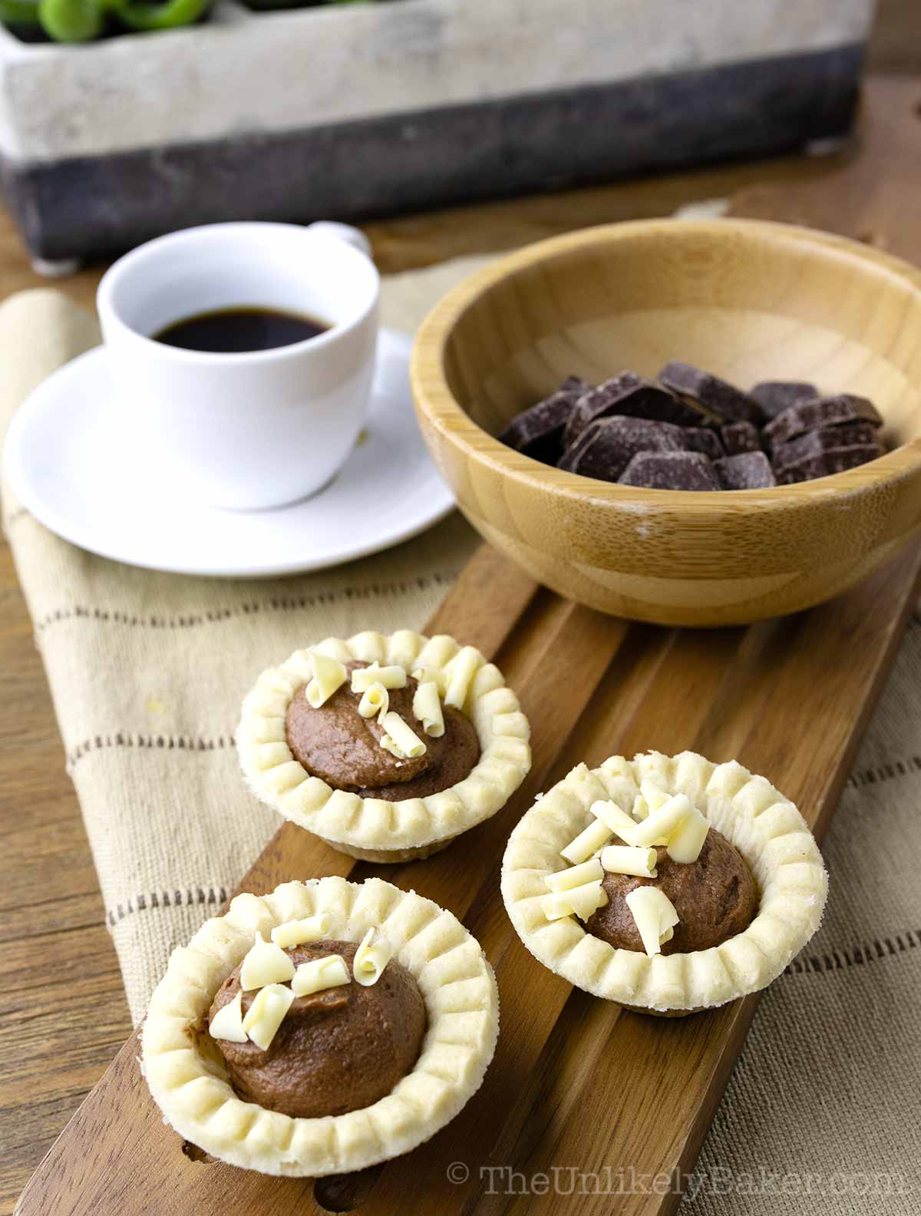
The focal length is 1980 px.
Operator: Is the breadth of the mini chocolate tart at x=321, y=1034 smaller than 10 centimetres?
Robot: Yes
Operator: In the real world, how wide is the white espresso cup?
Robot: 6.6 centimetres
Operator: Find the true width of the chocolate tart filling at x=329, y=1042.
Robot: 3.7 centimetres
Operator: If I'm looking through this camera, how far away is the chocolate tart filling at x=329, y=1042?
Robot: 35.3 centimetres
